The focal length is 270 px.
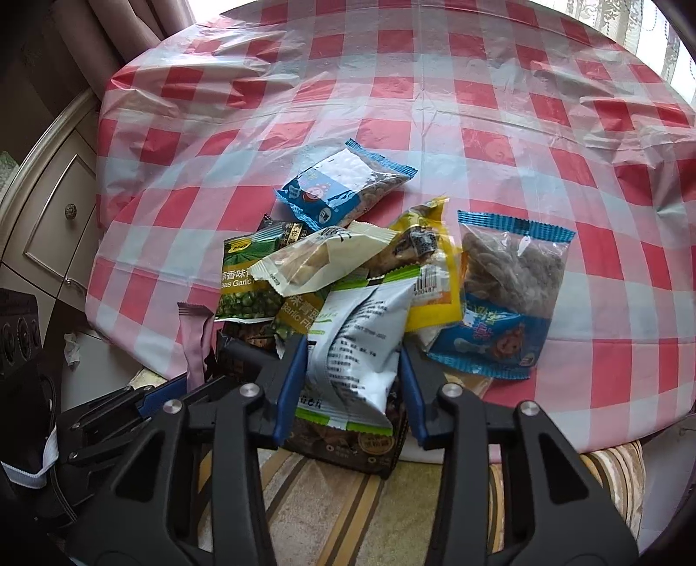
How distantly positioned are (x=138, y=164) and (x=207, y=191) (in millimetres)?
170

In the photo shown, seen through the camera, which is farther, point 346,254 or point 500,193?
point 500,193

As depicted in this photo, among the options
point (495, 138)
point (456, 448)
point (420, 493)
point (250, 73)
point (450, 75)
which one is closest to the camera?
point (456, 448)

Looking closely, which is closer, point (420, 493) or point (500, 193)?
point (420, 493)

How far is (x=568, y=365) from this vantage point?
137mm

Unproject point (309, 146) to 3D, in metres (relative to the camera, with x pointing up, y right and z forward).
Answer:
(0.132, -0.045, 0.259)

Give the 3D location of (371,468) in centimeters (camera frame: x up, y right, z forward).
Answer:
(-10.5, 1.1, 11.5)

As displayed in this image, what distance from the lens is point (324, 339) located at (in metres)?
0.107

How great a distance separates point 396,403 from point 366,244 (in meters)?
0.082

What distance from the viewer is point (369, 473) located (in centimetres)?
11.6

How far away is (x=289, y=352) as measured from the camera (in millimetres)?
100

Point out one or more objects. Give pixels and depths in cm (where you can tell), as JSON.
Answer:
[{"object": "knob", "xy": [69, 210]}, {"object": "cream packet", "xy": [322, 257], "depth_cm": 14.1}, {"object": "striped cushioned seat", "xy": [348, 500], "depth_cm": 9.9}, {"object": "yellow packet", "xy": [435, 287], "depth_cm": 11.2}, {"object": "white-and-green packet", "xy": [357, 343], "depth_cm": 10.0}]

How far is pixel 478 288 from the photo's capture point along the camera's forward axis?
0.138 metres

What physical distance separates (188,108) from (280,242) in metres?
0.321

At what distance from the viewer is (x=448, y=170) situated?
0.222 metres

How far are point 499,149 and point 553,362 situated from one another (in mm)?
210

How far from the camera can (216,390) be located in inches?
4.70

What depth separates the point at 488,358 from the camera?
13.4cm
